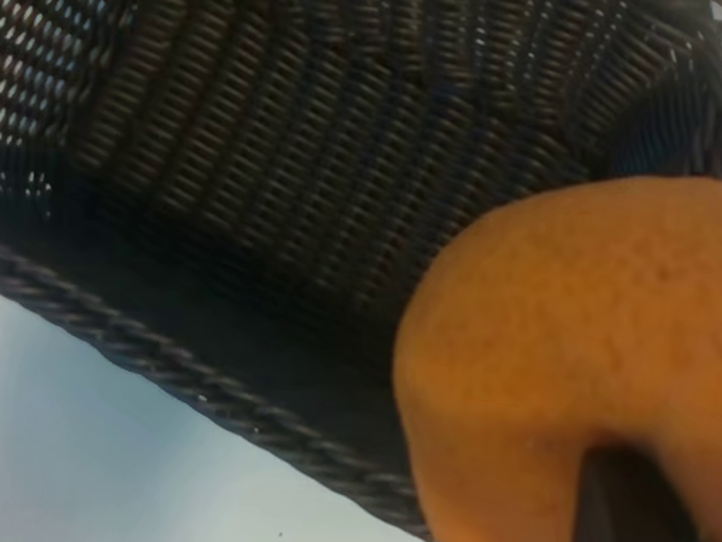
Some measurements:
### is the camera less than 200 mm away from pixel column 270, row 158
nope

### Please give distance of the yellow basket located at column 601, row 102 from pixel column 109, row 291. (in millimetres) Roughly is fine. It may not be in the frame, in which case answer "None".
None

